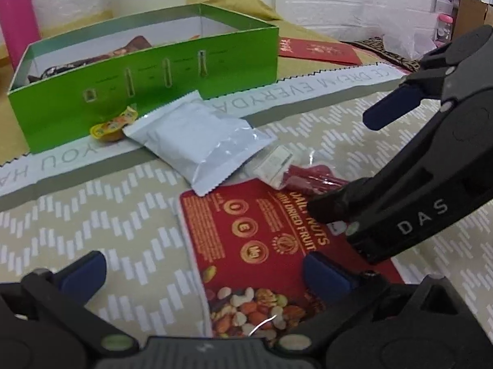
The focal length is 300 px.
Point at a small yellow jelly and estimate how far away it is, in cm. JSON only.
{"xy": [113, 125], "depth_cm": 24.9}
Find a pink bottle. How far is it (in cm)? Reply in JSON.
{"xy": [15, 20], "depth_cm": 35.0}
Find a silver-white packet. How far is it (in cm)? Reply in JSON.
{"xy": [198, 142], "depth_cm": 20.8}
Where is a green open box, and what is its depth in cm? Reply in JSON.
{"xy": [149, 72], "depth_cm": 25.8}
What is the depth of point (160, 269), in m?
0.17
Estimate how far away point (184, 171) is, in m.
0.21
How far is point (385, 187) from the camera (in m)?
0.11
